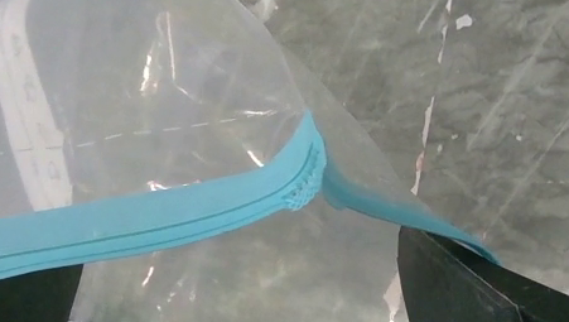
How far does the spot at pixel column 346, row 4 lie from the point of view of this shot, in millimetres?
I'd say 301 mm.
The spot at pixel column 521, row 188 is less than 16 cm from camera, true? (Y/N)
N
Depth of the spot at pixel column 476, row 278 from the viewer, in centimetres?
Roughly 10 cm.
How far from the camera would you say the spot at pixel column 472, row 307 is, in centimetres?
10 cm from the camera.
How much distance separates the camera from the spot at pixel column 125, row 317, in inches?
Estimated at 16 in.
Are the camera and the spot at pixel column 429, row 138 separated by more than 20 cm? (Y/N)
Y
